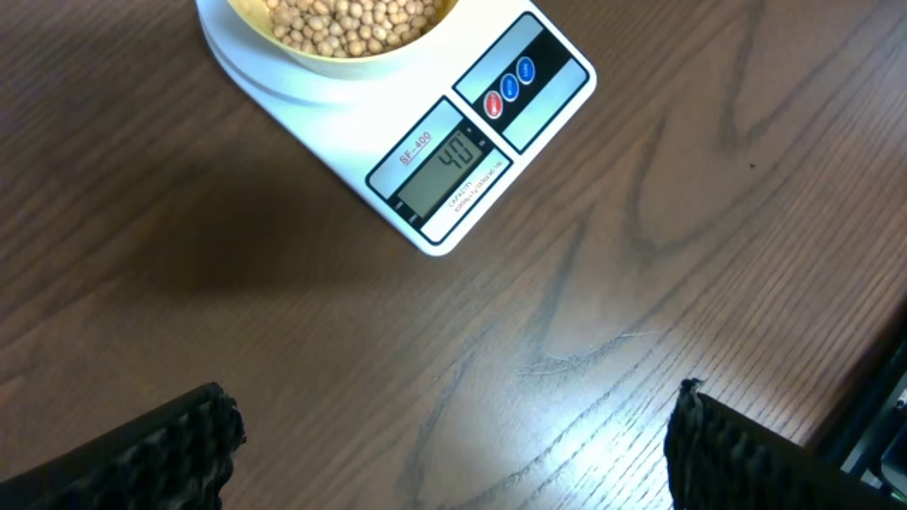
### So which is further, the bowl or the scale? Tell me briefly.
Farther: the scale

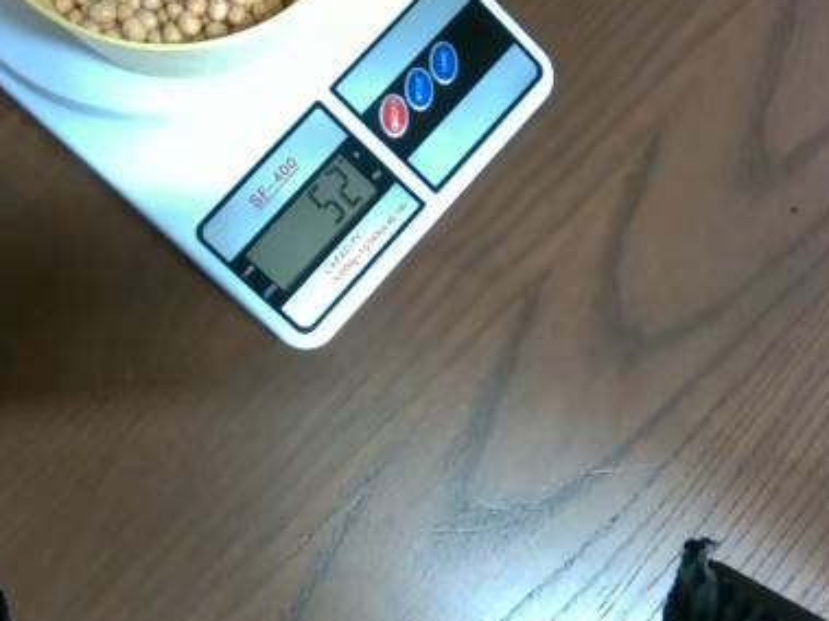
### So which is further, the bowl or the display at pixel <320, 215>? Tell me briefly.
Farther: the display

